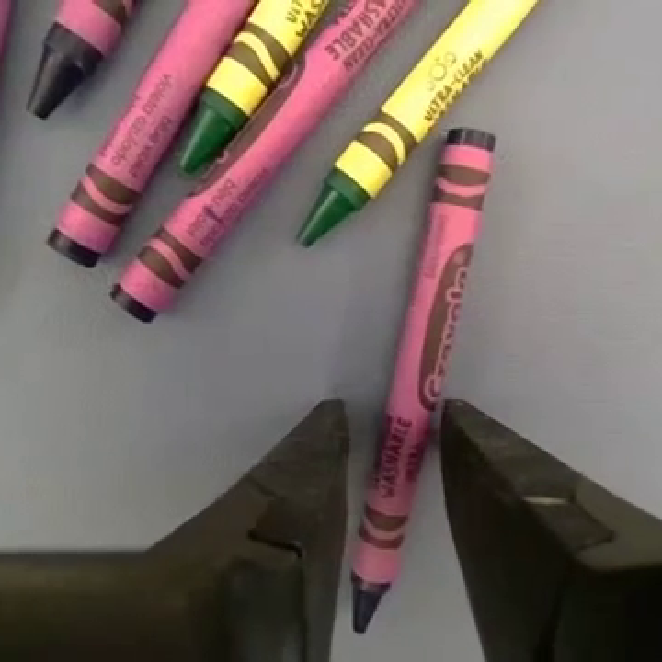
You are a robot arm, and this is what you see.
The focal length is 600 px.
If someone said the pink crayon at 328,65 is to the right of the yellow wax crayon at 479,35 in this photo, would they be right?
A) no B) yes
A
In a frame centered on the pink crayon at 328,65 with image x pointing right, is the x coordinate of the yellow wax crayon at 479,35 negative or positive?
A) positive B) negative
A
